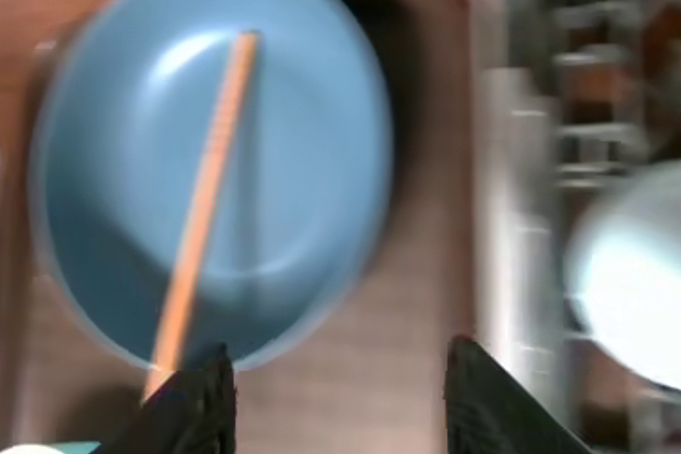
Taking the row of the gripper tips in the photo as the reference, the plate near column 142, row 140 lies above it.
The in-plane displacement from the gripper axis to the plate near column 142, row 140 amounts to 110 mm left and 55 mm down.
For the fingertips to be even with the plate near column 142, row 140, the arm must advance 250 mm.
